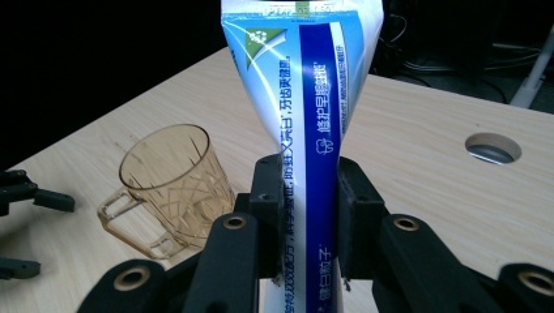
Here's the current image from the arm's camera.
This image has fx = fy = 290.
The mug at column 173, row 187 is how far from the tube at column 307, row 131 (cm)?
About 15.6 cm, straight-line.
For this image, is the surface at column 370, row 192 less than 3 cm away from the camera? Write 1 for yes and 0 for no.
0
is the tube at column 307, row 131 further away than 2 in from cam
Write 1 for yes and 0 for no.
1
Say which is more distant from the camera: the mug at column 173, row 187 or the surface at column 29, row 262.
The surface at column 29, row 262, by depth.
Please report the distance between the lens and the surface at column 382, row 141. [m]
It's about 0.335 m away.
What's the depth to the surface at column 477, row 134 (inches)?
The camera is 12.4 in from the surface at column 477, row 134.
